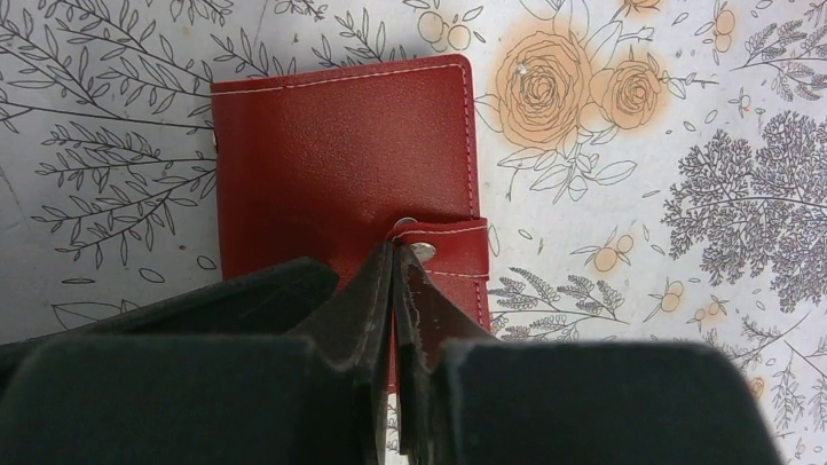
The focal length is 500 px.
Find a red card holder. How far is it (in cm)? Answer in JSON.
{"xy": [345, 141], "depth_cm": 14.3}
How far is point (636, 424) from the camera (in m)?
0.030
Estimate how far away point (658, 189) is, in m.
0.206
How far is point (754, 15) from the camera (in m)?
0.202
